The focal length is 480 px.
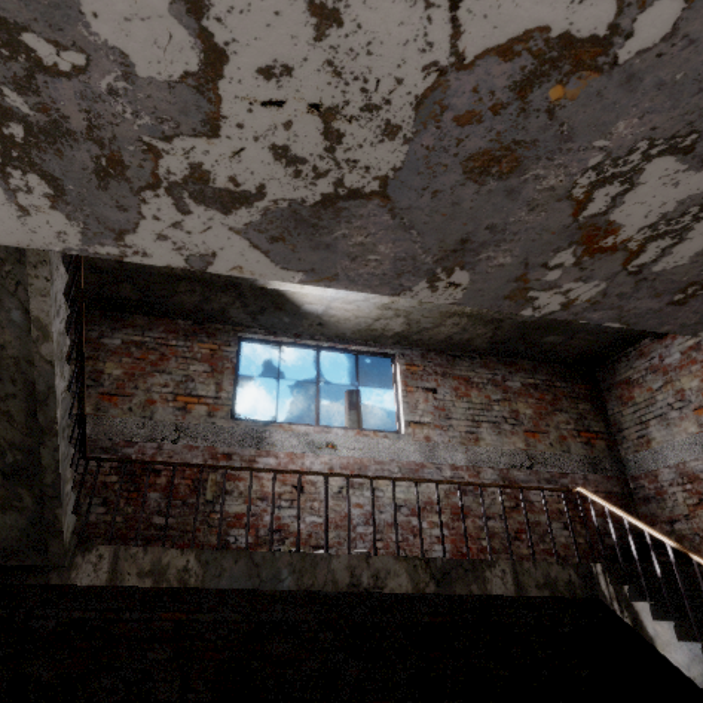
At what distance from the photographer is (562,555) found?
7164mm

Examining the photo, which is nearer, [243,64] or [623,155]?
[243,64]

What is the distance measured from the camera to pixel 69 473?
360 cm

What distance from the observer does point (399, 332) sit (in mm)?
7568

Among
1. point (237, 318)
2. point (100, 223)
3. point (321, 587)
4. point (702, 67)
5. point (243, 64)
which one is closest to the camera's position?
point (243, 64)

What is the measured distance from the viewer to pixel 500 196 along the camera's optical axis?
2.46 metres

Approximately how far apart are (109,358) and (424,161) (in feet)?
18.8

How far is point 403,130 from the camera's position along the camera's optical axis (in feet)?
6.79

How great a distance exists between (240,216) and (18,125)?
3.46 feet

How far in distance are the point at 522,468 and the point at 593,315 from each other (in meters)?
4.62

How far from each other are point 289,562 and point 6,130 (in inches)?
160

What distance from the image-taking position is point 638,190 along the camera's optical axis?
248 cm

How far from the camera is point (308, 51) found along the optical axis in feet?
5.69

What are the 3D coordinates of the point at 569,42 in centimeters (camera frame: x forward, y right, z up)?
(179, 78, 113)

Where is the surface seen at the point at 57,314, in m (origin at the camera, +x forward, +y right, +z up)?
(2.92, -1.93, 0.24)

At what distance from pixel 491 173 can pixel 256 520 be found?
17.1 ft

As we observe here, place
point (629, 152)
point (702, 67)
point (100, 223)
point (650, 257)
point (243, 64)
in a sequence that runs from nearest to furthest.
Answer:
point (243, 64)
point (702, 67)
point (629, 152)
point (100, 223)
point (650, 257)

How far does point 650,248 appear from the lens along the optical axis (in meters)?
2.89

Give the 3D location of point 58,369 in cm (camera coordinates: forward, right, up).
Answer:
(307, -201, -12)

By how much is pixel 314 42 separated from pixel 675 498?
7.97m

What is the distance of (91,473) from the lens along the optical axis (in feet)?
18.8

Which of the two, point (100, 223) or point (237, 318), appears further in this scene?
point (237, 318)
